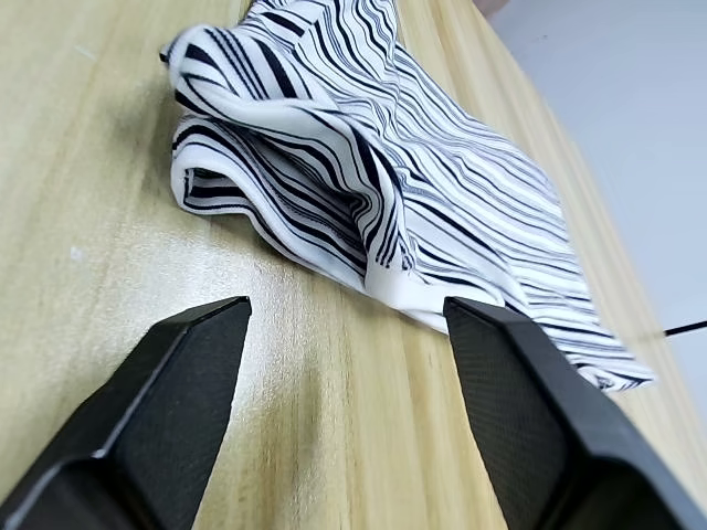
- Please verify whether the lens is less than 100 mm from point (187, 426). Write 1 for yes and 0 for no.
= 1
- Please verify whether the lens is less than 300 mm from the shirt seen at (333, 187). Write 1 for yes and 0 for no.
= 1
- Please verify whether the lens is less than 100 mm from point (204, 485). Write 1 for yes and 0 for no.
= 1
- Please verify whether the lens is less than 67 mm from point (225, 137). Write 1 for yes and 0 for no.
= 0
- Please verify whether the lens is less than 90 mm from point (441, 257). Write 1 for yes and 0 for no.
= 0
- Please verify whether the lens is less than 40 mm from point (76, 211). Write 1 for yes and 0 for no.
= 0
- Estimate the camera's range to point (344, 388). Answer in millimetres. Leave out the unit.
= 134
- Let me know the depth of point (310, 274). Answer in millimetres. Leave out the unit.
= 140
